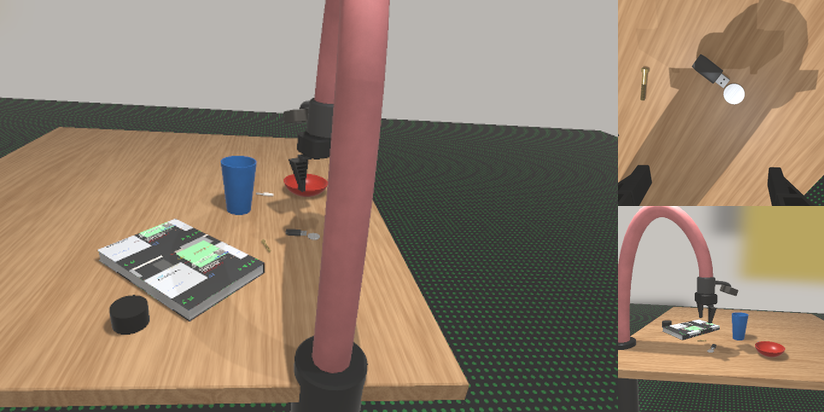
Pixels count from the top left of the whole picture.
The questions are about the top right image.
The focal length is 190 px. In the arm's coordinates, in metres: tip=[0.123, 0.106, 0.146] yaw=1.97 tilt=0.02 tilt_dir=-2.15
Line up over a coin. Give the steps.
Coin: at (734, 93)
Where the gripper would land: (722, 108)
Offset right in the image ≈ 0.014 m
Offset up in the image ≈ 0.019 m
Image right, in the arm's axes = (cos(yaw), sin(yaw)) = (cos(1.97), sin(1.97)) = (-0.389, 0.921)
Image up, in the arm's axes = (-sin(yaw), cos(yaw)) = (-0.921, -0.389)
Move = offset right × image right + offset up × image up = 0.014 × (-0.389, 0.921) + 0.019 × (-0.921, -0.389) = (-0.023, 0.006) m
Target = tip + move = (0.123, 0.106) + (-0.023, 0.006) = (0.100, 0.112) m
Length of the move = √((-0.023)² + 0.006²) = 0.024 m
Lined up already (within 0.02 m)? 0.024 ≥ 0.02, so no
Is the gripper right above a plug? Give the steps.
Plug: at (710, 71)
Where the gripper would land: (722, 108)
Offset right in the image ≈ -0.012 m
Offset up in the image ≈ 0.045 m
Image right, in the arm's axes = (cos(yaw), sin(yaw)) = (cos(1.97), sin(1.97)) = (-0.389, 0.921)
Image up, in the arm's axes = (-sin(yaw), cos(yaw)) = (-0.921, -0.389)
Move = offset right × image right + offset up × image up = -0.012 × (-0.389, 0.921) + 0.045 × (-0.921, -0.389) = (-0.037, -0.029) m
Target = tip + move = (0.123, 0.106) + (-0.037, -0.029) = (0.086, 0.077) m
Length of the move = √((-0.037)² + (-0.029)²) = 0.047 m
Lined up (within 0.02 m)? 0.047 ≥ 0.02, so no
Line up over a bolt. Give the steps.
Bolt: at (643, 82)
Where the gripper would land: (722, 108)
Offset right in the image ≈ -0.088 m
Offset up in the image ≈ 0.031 m
Image right, in the arm's axes = (cos(yaw), sin(yaw)) = (cos(1.97), sin(1.97)) = (-0.389, 0.921)
Image up, in the arm's axes = (-sin(yaw), cos(yaw)) = (-0.921, -0.389)
Move = offset right × image right + offset up × image up = -0.088 × (-0.389, 0.921) + 0.031 × (-0.921, -0.389) = (0.006, -0.093) m
Target = tip + move = (0.123, 0.106) + (0.006, -0.093) = (0.129, 0.013) m
Length of the move = √(0.006² + (-0.093)²) = 0.093 m
Lined up already (within 0.02 m)? 0.093 ≥ 0.02, so no
